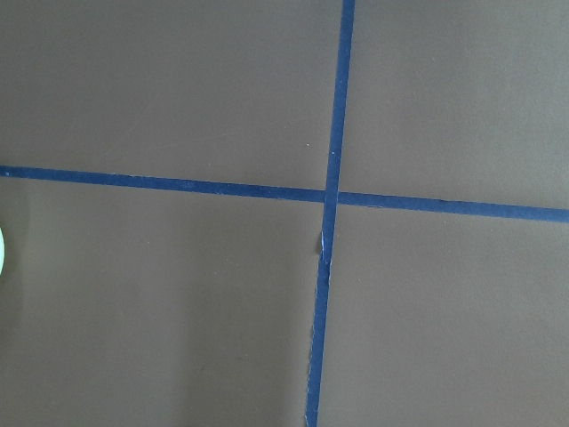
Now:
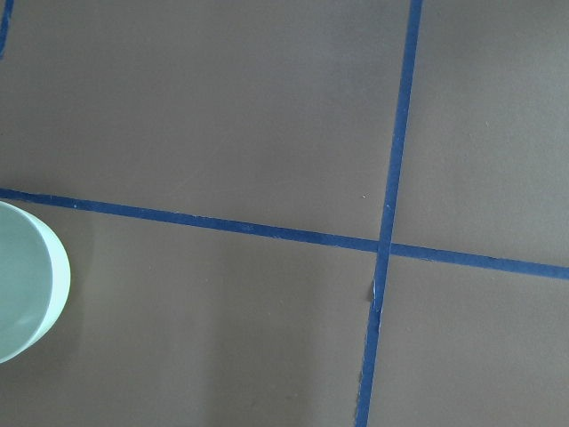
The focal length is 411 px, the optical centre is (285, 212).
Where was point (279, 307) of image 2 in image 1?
[225, 266]
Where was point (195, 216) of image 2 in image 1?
[132, 176]
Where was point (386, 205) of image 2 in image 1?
[331, 153]
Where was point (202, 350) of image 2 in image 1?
[148, 315]
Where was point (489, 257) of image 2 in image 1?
[440, 200]
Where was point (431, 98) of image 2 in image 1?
[374, 35]
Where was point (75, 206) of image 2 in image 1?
[7, 174]
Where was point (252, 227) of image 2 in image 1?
[192, 184]
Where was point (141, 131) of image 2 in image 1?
[71, 89]
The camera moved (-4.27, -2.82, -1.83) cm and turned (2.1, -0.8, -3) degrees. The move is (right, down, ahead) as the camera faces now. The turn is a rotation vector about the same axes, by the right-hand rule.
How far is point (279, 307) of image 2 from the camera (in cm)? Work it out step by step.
In image 1: (225, 266)
Lens distortion: small
Without the rotation = (225, 266) rotated by (-2.1, 0.8, 3) degrees = (227, 278)
Parallax in x = 227 - 279 = -52 px
Pixels from centre = 227 - 285 = -58 px
Depth = (focal length * move right - pixels from centre * move ahead) / parallax = (411 * (-4.27) - (-58) * (-1.83)) / (-52) = (-1754.97 - 106.14) / (-52) = -1861.11 / (-52) = 35.8 cm
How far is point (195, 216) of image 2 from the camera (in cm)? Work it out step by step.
In image 1: (132, 176)
Lens distortion: small
Without the rotation = (132, 176) rotated by (-2.1, 0.8, 3) degrees = (141, 184)
Parallax in x = 141 - 195 = -54 px
Pixels from centre = 141 - 285 = -144 px
Depth = (focal length * move right - pixels from centre * move ahead) / parallax = (411 * (-4.27) - (-144) * (-1.83)) / (-54) = (-1754.97 - 263.52) / (-54) = -2018.49 / (-54) = 37.4 cm
